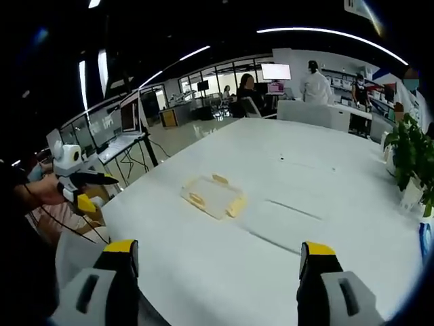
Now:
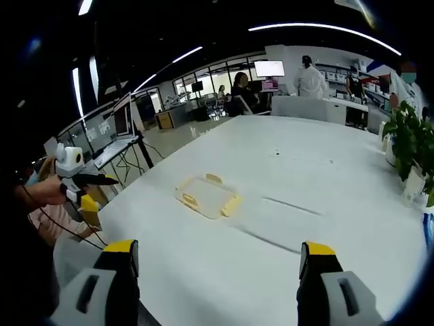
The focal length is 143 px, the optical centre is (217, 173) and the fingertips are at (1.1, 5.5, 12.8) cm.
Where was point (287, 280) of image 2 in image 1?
[289, 279]
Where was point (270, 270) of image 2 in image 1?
[273, 269]
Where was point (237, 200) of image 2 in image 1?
[242, 202]
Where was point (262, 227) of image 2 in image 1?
[266, 229]
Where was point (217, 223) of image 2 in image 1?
[222, 223]
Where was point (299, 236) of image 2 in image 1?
[300, 238]
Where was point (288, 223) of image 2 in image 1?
[291, 226]
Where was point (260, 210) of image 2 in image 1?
[264, 213]
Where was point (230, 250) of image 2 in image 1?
[235, 249]
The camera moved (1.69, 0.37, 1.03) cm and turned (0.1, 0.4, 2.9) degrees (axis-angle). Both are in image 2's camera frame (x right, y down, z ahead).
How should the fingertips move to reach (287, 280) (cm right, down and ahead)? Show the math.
Same point in image 1: (289, 279)
Lens distortion: too large to triangulate
Estimated depth ≈ 16.5 cm
Right of the camera ≈ 11.6 cm
Down from the camera ≈ 17.7 cm
Offset = (right, down, depth) - fingertips = (11.6, 17.7, 16.5) - (1.1, 5.5, 12.8) = (10.5, 12.2, 3.7) cm
Between the fingers? no
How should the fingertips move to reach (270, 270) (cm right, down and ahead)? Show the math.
Same point in image 1: (273, 269)
Lens distortion: too large to triangulate
Estimated depth ≈ 19.1 cm
Right of the camera ≈ 9.1 cm
Down from the camera ≈ 16.6 cm
Offset = (right, down, depth) - fingertips = (9.1, 16.6, 19.1) - (1.1, 5.5, 12.8) = (8.0, 11.1, 6.3) cm
Between the fingers? no
